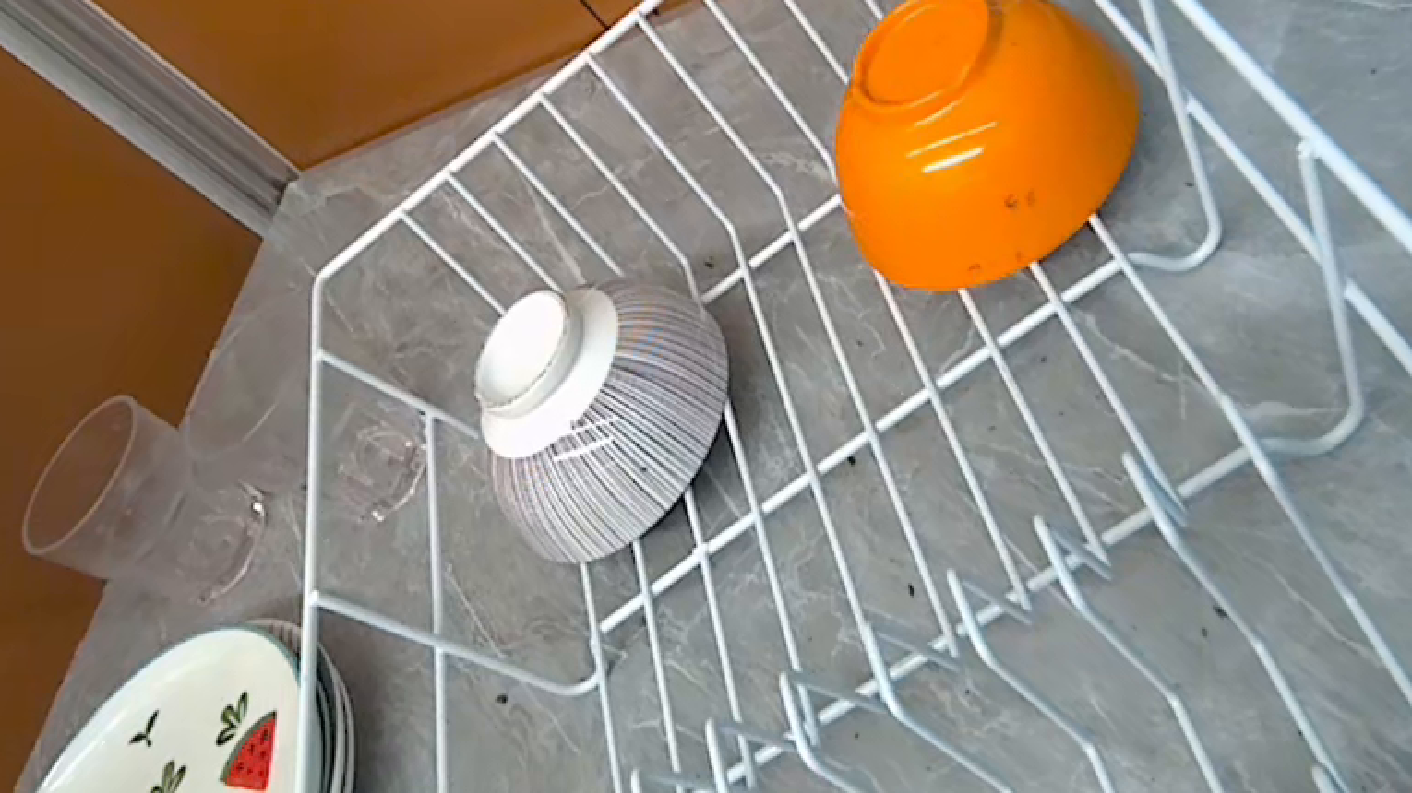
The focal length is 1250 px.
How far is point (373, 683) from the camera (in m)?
0.556
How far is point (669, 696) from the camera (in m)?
0.454
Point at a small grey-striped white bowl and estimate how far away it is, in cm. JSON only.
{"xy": [595, 364], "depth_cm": 46.1}
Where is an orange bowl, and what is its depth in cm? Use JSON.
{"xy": [988, 117], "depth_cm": 41.6}
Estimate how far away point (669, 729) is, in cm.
42.4
